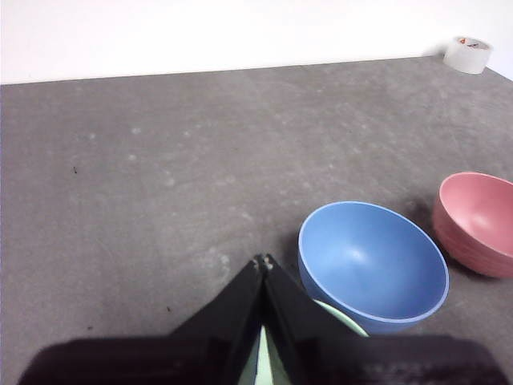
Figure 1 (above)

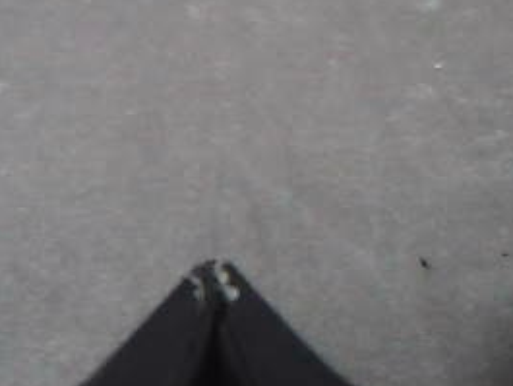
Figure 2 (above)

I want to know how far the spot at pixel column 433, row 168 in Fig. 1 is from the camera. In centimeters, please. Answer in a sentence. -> From the lens, the spot at pixel column 433, row 168 in Fig. 1 is about 62.1 centimetres away.
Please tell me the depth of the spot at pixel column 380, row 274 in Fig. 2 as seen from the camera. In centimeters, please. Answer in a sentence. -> Seen from the camera, the spot at pixel column 380, row 274 in Fig. 2 lies at a depth of 30.9 centimetres.
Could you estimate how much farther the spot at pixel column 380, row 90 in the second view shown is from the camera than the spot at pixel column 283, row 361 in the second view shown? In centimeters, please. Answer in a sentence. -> From the viewpoint, the spot at pixel column 380, row 90 in the second view shown is farther than the spot at pixel column 283, row 361 in the second view shown by approximately 30.2 centimetres.
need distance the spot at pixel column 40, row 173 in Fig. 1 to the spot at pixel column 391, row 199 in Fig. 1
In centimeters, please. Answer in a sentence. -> The estimated distance from the spot at pixel column 391, row 199 in Fig. 1 to the spot at pixel column 40, row 173 in Fig. 1 is 50.6 centimetres.
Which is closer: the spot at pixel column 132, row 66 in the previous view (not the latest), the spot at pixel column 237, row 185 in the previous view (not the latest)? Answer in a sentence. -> When the spot at pixel column 132, row 66 in the previous view (not the latest) and the spot at pixel column 237, row 185 in the previous view (not the latest) are compared by distance to the camera, the closer is the spot at pixel column 237, row 185 in the previous view (not the latest).
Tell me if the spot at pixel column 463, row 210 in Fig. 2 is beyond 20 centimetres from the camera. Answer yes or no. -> Yes
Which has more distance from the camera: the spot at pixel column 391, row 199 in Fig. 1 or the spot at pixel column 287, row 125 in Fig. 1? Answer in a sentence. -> Of the spot at pixel column 287, row 125 in Fig. 1 and the spot at pixel column 391, row 199 in Fig. 1, the one sitting further away is the spot at pixel column 287, row 125 in Fig. 1.
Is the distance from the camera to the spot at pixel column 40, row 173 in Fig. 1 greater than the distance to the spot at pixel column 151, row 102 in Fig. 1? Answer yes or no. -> No
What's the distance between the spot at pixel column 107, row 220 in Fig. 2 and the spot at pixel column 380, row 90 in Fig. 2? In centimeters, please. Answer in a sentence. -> The 3D distance between the spot at pixel column 107, row 220 in Fig. 2 and the spot at pixel column 380, row 90 in Fig. 2 comes to 14.4 centimetres.
